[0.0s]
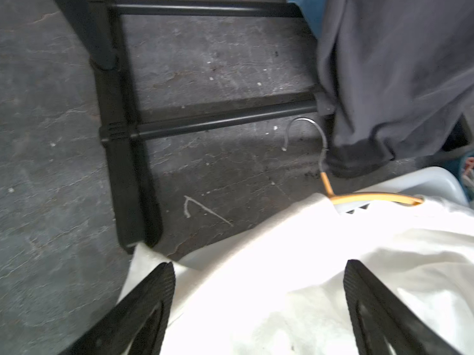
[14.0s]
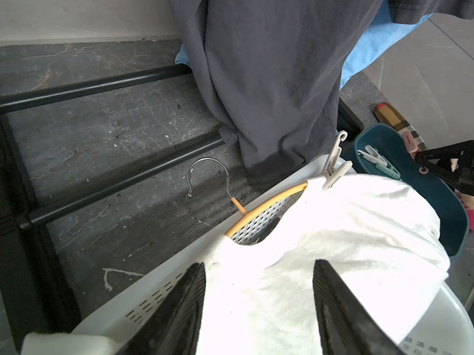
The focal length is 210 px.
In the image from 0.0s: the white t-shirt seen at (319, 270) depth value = 197 millimeters
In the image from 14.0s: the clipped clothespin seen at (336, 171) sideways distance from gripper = 89 millimeters to the right
